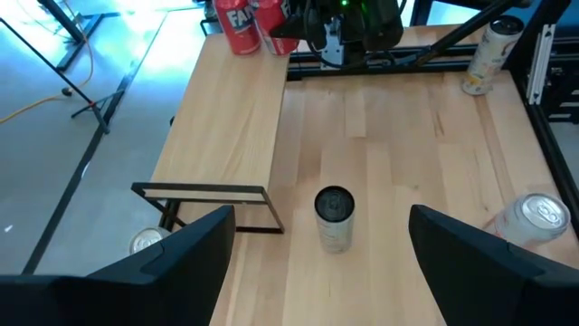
Aligning the fingers with the silver-topped can near (531, 222), as seen in the wrist camera, takes a vertical move of 14.4 cm down.
Relative to the end effector, the silver-topped can near (531, 222) falls on the right.
The approach-axis offset between the TCP and the silver-topped can near (531, 222) is 23.7 cm.
